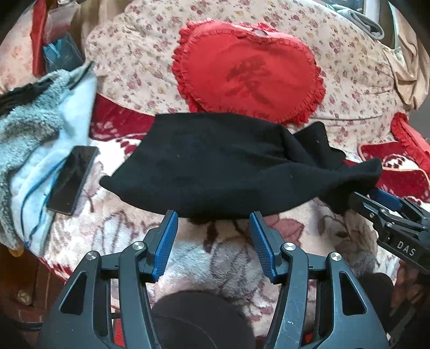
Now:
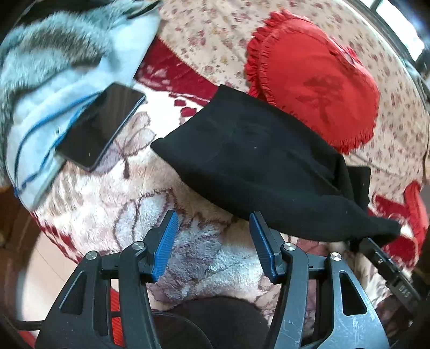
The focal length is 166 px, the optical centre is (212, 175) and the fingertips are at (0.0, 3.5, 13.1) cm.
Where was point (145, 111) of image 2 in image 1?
[98, 160]
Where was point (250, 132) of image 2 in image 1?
[187, 143]
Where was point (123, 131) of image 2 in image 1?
[87, 180]
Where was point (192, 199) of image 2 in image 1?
[137, 213]
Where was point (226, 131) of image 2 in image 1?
[163, 151]
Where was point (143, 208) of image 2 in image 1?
[105, 229]
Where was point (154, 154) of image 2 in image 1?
[105, 189]
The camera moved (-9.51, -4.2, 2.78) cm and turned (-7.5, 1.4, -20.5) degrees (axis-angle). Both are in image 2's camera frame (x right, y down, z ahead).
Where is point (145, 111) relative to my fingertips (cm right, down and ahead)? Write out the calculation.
Same point in image 1: (98, 160)
Lens distortion: too large to triangulate
Estimated depth ≈ 22.4 cm
Right of the camera ≈ -10.3 cm
Down from the camera ≈ -9.8 cm
Offset = (right, down, depth) − fingertips = (-10.3, -9.8, 22.4) − (0.0, 3.5, 13.1) = (-10.3, -13.3, 9.3) cm
Is that point where the fingertips would close? no
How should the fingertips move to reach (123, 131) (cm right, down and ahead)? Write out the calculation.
Same point in image 1: (87, 180)
Lens distortion: too large to triangulate
Estimated depth ≈ 20.1 cm
Right of the camera ≈ -12.4 cm
Down from the camera ≈ -6.2 cm
Offset = (right, down, depth) − fingertips = (-12.4, -6.2, 20.1) − (0.0, 3.5, 13.1) = (-12.4, -9.7, 7.0) cm
Is that point where the fingertips would close? no
